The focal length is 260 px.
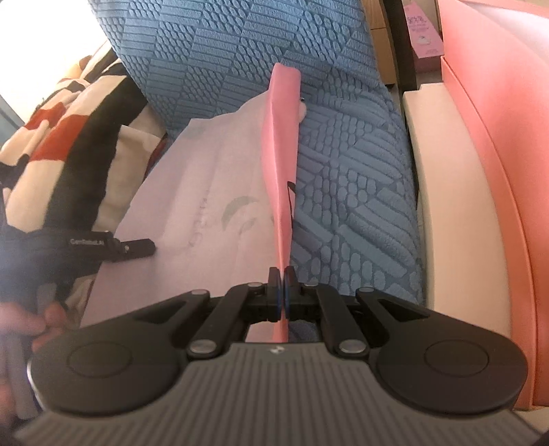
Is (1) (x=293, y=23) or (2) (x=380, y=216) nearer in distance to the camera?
(2) (x=380, y=216)

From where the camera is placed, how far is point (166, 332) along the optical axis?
0.201 feet

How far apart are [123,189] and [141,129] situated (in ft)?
0.34

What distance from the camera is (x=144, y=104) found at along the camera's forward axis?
0.35m

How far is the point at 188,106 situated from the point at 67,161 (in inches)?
7.58

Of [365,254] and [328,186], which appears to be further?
[328,186]

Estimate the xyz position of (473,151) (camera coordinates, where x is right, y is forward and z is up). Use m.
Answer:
(0.177, 0.181, 0.063)

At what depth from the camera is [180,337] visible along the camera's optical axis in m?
0.07

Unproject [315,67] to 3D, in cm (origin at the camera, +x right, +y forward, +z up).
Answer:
(4.1, 26.4, 18.0)

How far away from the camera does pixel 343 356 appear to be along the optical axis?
0.177 feet

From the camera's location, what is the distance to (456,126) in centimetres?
20.1

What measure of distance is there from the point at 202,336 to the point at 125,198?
0.34 metres

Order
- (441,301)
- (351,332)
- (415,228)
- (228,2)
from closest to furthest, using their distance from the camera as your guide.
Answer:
(351,332) < (441,301) < (415,228) < (228,2)

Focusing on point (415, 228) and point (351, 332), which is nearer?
point (351, 332)

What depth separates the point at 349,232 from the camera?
0.18m

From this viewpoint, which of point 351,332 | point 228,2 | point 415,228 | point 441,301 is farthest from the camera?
point 228,2

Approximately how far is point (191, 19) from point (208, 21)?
0.072ft

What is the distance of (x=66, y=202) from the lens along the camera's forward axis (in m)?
0.24

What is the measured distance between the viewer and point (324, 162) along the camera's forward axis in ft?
0.73

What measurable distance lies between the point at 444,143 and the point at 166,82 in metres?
0.35

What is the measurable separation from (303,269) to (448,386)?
141 mm

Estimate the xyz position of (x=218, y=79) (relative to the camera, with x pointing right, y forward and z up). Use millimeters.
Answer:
(-82, 295, 185)

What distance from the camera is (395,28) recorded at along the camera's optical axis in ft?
0.65
